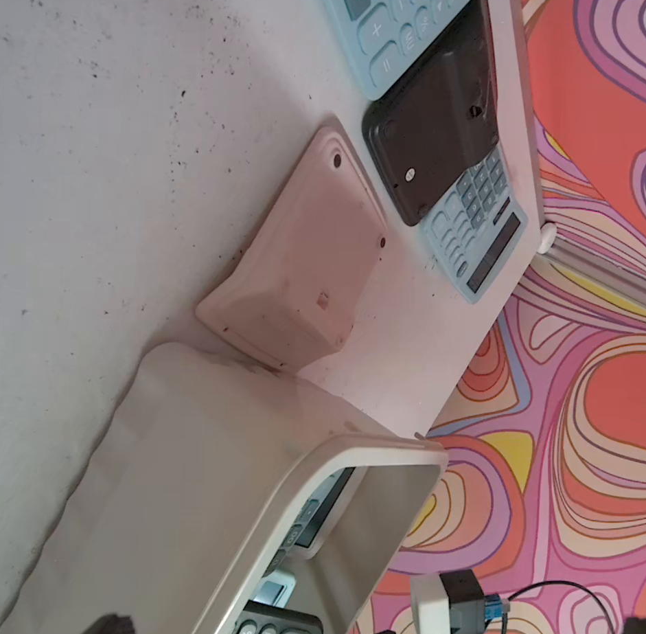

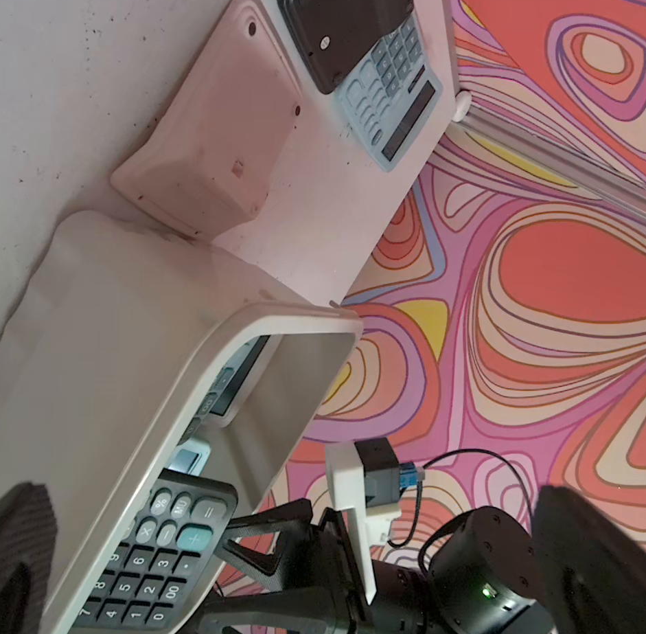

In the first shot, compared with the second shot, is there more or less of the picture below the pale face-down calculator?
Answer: Less.
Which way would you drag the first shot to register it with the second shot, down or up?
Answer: Up.
